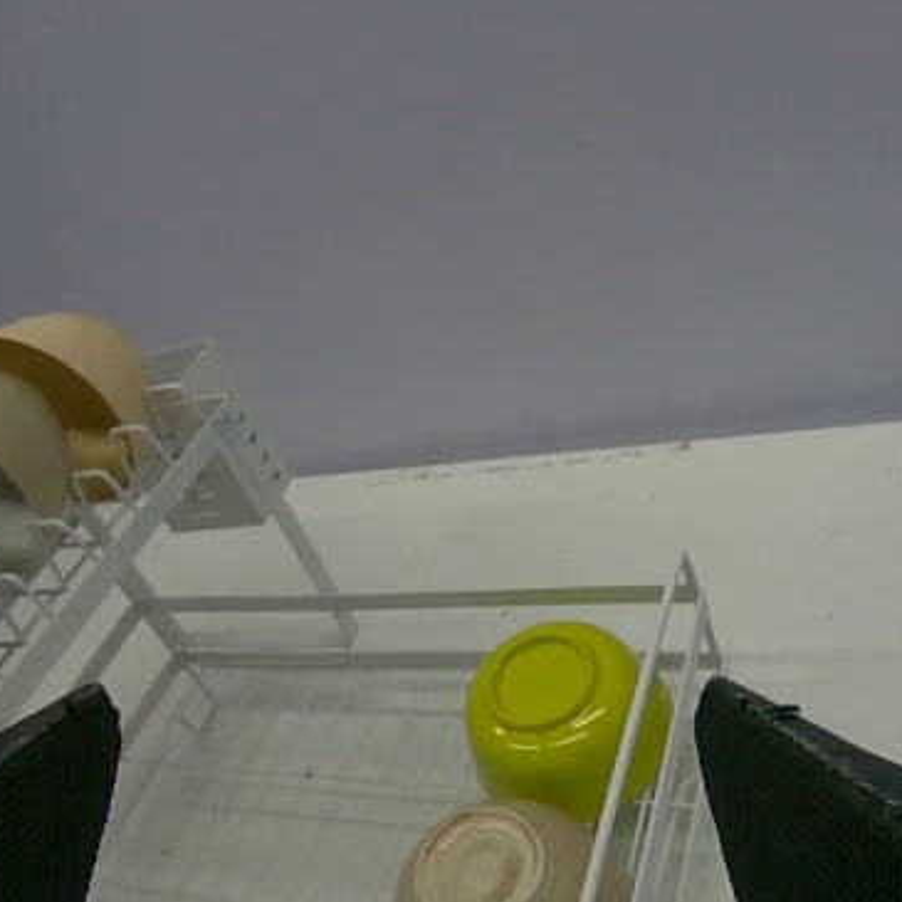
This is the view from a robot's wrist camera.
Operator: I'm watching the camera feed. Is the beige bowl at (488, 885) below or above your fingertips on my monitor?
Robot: below
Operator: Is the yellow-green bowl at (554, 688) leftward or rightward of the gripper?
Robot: right
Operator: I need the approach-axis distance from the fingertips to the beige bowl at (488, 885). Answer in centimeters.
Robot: 7.6 cm
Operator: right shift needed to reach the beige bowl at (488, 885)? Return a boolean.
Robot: true
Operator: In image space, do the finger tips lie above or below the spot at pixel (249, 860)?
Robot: above
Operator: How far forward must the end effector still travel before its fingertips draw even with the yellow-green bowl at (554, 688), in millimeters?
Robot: 185 mm
